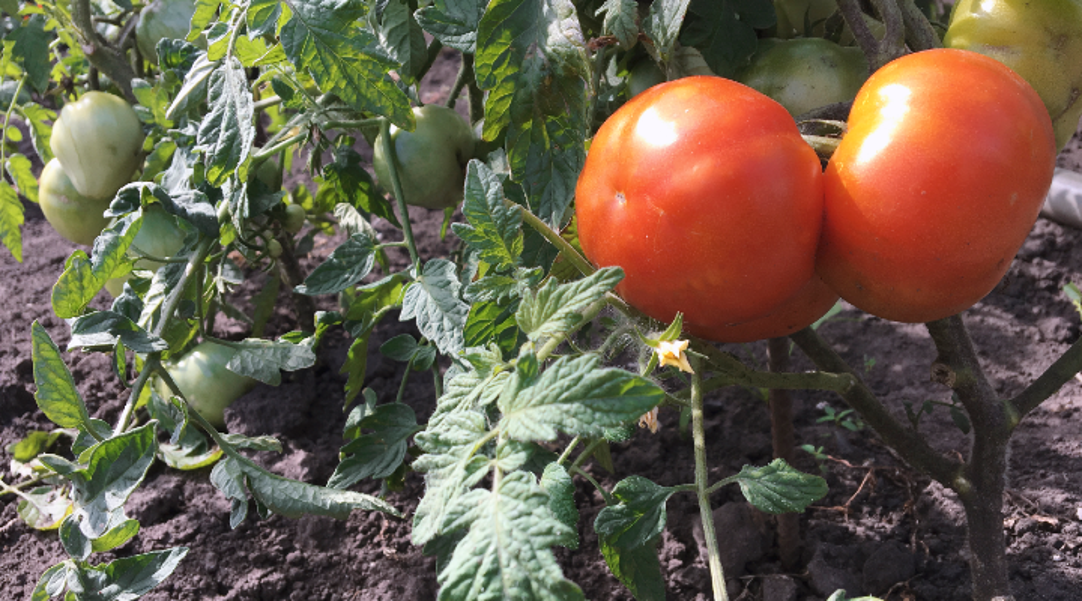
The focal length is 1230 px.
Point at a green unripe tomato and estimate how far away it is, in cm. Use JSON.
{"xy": [806, 72], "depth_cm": 49.6}
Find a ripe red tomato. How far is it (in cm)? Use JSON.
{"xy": [933, 185], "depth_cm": 40.2}
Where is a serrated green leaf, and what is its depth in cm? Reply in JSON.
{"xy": [576, 400], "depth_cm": 38.0}
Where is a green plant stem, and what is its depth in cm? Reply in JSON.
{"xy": [160, 329], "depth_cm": 54.8}
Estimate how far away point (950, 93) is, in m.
0.405
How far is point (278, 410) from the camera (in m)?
0.769
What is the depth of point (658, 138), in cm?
41.9
